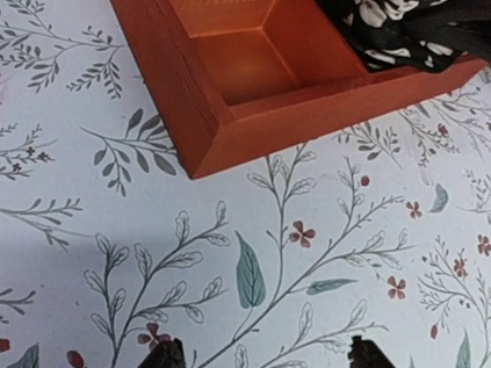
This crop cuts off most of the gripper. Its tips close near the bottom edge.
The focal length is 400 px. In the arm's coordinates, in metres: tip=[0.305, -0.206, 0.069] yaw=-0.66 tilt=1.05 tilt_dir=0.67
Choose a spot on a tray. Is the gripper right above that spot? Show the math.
Tray: pixel (250, 73)
Where the gripper would land: (203, 364)
Gap right in the picture: about 0.014 m
Gap up in the picture: about 0.156 m
Picture right, in the arm's axes = (cos(yaw), sin(yaw)) = (cos(-0.66), sin(-0.66)) = (0.790, -0.613)
Picture up, in the arm's axes = (-sin(yaw), cos(yaw)) = (0.613, 0.790)
Move = gap right * picture right + gap up * picture up = 0.014 * (0.790, -0.613) + 0.156 * (0.613, 0.790) = (0.107, 0.115) m
Target = tip + move = (0.305, -0.206) + (0.107, 0.115) = (0.412, -0.091) m
Distance to move = sqrt(0.107^2 + 0.115^2) = 0.157 m
Lined up (within 0.02 m)? 0.157 >= 0.02, so no
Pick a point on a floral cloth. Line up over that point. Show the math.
Floral cloth: pixel (456, 230)
Where the gripper would land: (203, 364)
Gap right in the picture: about 0.163 m
Gap up in the picture: about 0.080 m
Picture right, in the arm's axes = (cos(yaw), sin(yaw)) = (cos(-0.66), sin(-0.66)) = (0.790, -0.613)
Picture up, in the arm's axes = (-sin(yaw), cos(yaw)) = (0.613, 0.790)
Move = gap right * picture right + gap up * picture up = 0.163 * (0.790, -0.613) + 0.080 * (0.613, 0.790) = (0.178, -0.037) m
Target = tip + move = (0.305, -0.206) + (0.178, -0.037) = (0.483, -0.243) m
Distance to move = sqrt(0.178^2 + (-0.037)^2) = 0.182 m
Lined up before moving (within 0.02 m)? 0.182 >= 0.02, so no
